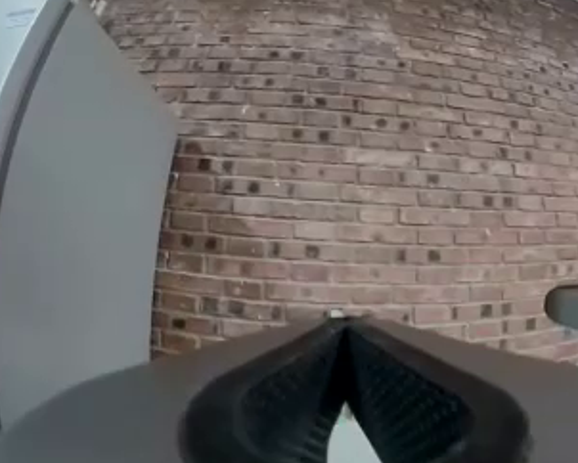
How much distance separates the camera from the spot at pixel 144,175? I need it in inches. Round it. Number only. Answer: 26
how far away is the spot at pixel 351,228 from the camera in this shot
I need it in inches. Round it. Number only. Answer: 31
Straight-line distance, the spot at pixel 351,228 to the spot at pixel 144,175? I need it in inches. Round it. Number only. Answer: 22
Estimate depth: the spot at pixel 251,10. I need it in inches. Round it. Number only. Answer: 34
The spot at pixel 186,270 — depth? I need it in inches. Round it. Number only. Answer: 32
